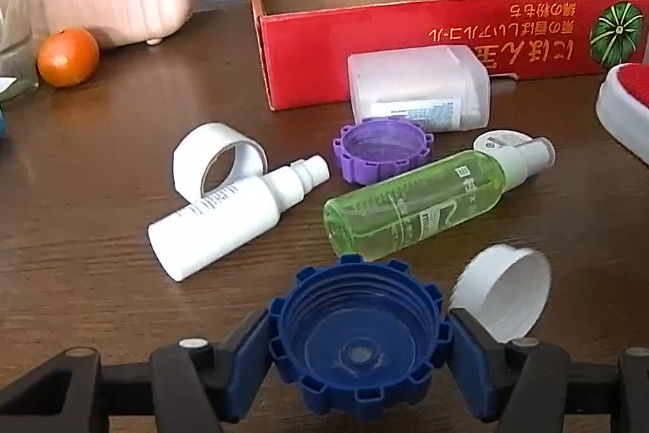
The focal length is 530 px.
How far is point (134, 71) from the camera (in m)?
0.461
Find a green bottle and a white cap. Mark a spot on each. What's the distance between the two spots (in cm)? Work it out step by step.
Green bottle: pixel (378, 219), depth ≈ 22.0 cm
White cap: pixel (505, 282), depth ≈ 17.5 cm
Offset in the image plane ≈ 4.7 cm
Depth offset = 22.0 - 17.5 = 4.5 cm
Total distance = sqrt(offset in the image plane^2 + depth offset^2) = sqrt(4.7^2 + 4.5^2) = 6.5 cm
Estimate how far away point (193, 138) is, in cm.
25.3
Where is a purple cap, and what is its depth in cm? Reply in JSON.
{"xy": [373, 150], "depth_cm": 28.4}
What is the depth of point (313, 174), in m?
0.266
